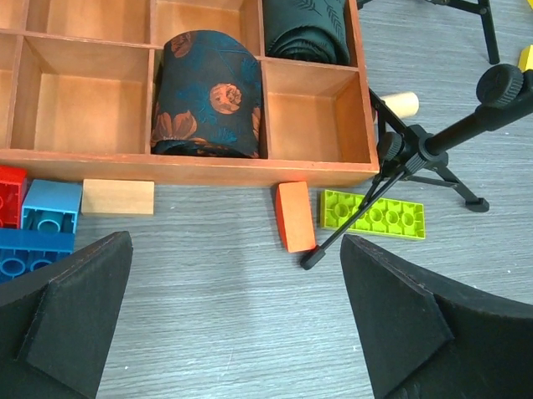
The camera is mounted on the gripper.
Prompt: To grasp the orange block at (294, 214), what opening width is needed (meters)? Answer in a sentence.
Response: The estimated width of the orange block at (294, 214) is 0.028 meters.

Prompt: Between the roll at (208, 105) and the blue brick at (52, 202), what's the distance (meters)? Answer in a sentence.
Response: Going straight from the roll at (208, 105) to the blue brick at (52, 202) covers 0.116 meters.

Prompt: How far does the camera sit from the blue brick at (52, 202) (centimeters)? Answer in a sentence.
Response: The distance from the camera to the blue brick at (52, 202) is 22.9 centimeters.

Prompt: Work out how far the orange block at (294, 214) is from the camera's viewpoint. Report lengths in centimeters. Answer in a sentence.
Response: The orange block at (294, 214) lies at roughly 28.7 centimeters from the camera.

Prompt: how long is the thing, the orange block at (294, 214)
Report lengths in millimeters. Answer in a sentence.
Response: Measured end to end, the orange block at (294, 214) is approximately 55 millimeters.

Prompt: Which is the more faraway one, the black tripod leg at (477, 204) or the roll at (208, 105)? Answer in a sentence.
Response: In terms of distance to the camera, between the black tripod leg at (477, 204) and the roll at (208, 105) the larger belongs to the black tripod leg.

